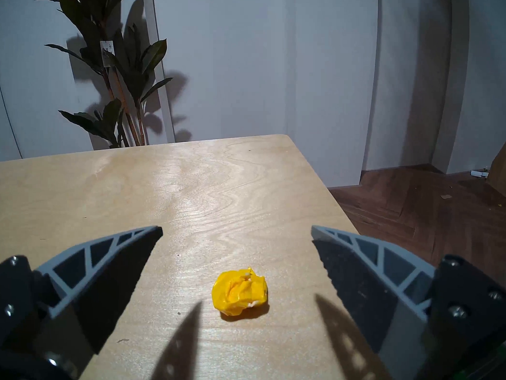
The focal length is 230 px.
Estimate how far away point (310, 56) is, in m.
1.281
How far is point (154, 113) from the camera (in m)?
1.371
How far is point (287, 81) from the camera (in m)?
1.503
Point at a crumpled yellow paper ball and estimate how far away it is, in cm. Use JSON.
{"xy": [240, 292], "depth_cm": 13.8}
